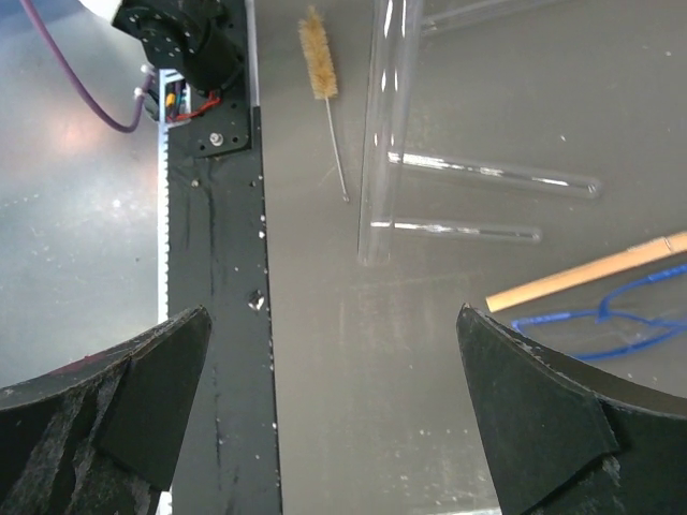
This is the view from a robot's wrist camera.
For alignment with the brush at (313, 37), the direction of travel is left.
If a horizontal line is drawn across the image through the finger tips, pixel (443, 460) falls below it.
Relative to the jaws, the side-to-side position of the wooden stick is 0.249m to the right.
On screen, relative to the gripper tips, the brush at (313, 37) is higher.
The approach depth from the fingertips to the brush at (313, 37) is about 0.370m.
